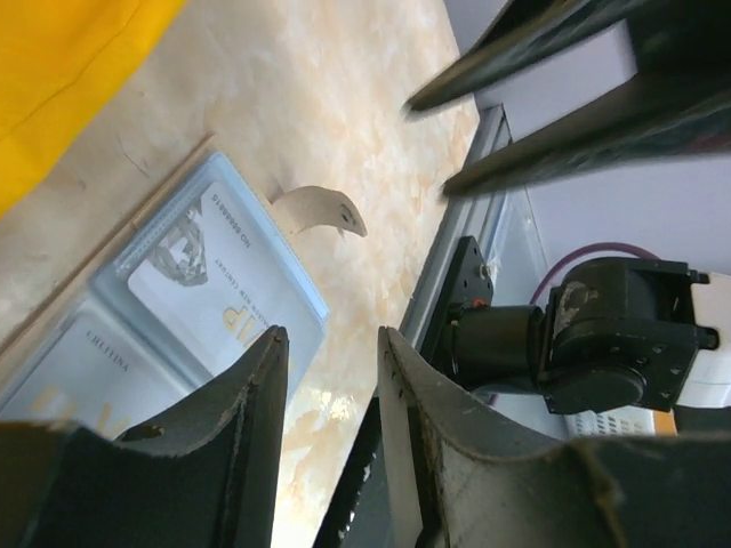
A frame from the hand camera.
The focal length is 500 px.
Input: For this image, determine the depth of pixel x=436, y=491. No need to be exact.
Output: 7 cm.
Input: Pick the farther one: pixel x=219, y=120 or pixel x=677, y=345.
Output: Pixel x=677, y=345.
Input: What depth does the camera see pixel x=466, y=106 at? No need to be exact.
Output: 47 cm.
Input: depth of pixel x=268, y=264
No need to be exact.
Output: 20 cm.
